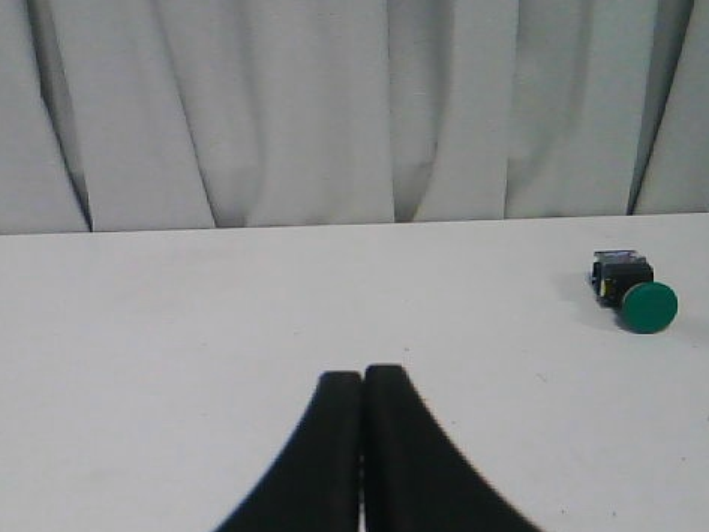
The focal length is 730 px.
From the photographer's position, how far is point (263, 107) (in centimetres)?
64.6

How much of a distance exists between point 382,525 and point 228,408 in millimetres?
432

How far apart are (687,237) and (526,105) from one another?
215 mm

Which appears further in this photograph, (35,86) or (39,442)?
(35,86)

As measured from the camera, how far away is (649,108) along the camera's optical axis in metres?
0.641

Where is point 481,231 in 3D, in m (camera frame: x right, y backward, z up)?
(0.129, -0.737, 0.035)

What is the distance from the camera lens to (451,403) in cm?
50.6

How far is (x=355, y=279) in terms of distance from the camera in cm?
66.5

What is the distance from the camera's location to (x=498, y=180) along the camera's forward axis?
0.665 metres

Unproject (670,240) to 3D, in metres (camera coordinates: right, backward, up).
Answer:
(0.305, -0.702, 0.025)

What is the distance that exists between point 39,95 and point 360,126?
0.918 ft

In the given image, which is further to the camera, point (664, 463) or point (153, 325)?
point (153, 325)

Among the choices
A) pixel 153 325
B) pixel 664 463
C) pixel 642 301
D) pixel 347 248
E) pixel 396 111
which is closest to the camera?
pixel 664 463

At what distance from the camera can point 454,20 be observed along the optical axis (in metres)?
0.594

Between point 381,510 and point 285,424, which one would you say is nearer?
point 381,510

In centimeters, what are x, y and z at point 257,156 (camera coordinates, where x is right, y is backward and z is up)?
(-9.0, -68.0, 10.1)

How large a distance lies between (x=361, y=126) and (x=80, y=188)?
0.279 m

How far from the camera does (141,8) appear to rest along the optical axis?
0.602m

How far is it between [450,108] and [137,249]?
0.328 metres

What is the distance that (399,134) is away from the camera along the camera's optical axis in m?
0.663

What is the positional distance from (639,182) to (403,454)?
0.657 meters

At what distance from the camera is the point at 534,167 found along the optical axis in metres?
0.679

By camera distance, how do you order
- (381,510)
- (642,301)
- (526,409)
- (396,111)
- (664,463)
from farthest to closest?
(396,111)
(642,301)
(526,409)
(664,463)
(381,510)
